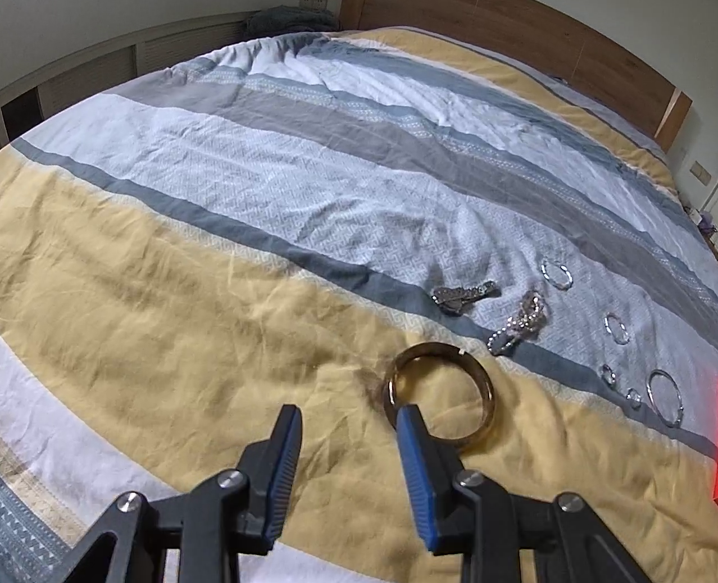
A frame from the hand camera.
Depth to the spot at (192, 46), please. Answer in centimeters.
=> I'd say 116.4 centimeters.
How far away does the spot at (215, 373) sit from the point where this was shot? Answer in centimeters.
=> 18.9 centimeters from the camera.
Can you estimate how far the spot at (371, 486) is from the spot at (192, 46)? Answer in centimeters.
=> About 178.5 centimeters, straight-line.
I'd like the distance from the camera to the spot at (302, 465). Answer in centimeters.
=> That's 16.3 centimeters.
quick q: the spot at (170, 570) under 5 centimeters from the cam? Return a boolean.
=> False
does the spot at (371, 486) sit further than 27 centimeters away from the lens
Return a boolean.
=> False
